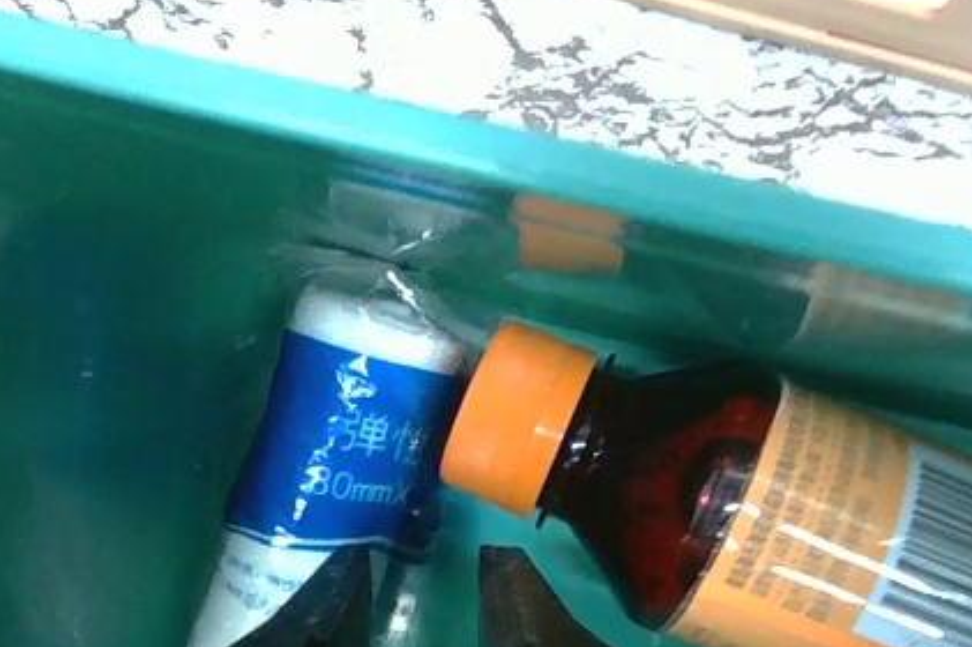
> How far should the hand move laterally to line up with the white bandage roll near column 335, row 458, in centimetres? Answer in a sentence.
It's 1.4 cm left.
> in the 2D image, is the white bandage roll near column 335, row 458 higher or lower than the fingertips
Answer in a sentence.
In the 2D image, the white bandage roll near column 335, row 458 appears higher than the fingertips.
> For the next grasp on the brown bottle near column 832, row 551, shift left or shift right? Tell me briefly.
The brown bottle near column 832, row 551? right.
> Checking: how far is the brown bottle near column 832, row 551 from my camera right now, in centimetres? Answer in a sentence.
It's about 12.0 cm away.
